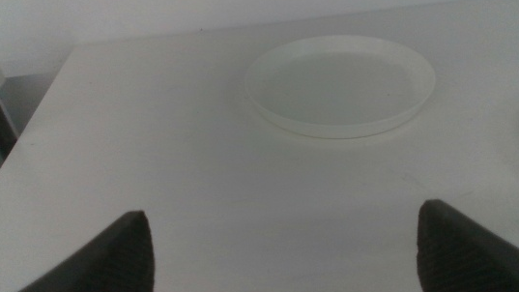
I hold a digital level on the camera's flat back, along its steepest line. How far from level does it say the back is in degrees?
53
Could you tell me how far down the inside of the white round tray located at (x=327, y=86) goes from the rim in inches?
0.6
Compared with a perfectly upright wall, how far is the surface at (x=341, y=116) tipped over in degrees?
89
